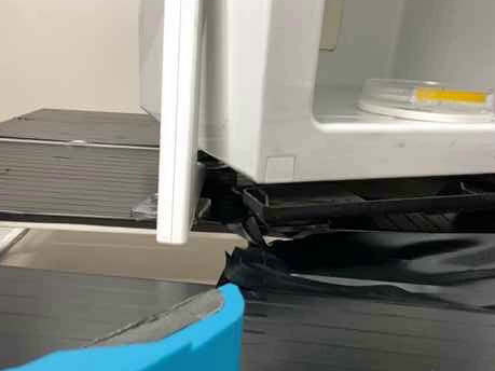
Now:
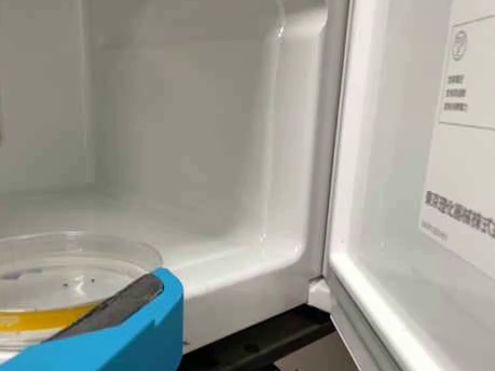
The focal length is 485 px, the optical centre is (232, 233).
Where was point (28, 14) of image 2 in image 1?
out of view
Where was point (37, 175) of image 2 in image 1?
[350, 73]
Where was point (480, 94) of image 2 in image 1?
out of view
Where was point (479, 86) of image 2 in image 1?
out of view
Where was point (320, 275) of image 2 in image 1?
out of view
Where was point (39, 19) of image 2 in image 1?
out of view
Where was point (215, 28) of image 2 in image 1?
out of view
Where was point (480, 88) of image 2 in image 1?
out of view
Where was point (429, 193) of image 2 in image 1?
out of view
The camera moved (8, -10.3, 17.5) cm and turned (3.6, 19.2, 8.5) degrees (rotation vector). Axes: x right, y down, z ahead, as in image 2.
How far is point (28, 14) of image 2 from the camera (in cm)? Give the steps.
Match in image 1: out of view, so can't triangulate
Estimated depth ≈ 37.0 cm
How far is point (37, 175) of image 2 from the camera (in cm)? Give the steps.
Match in image 1: (350, 73)
Lens distortion: small
With the camera's turn undone = (350, 73) rotated by (-3.6, -19.2, -8.5) degrees = (163, 105)
Parallax in x = 163 − 37 = 126 px
Pixels from centre = 163 − 232 = -69 px
Depth = (focal length × move right − pixels from centre × move ahead) / parallax = (485 × 8 − (-69) × 17.5) / 126 = (3880 − (-1207.5)) / 126 = 5087.5 / 126 = 40.4 cm
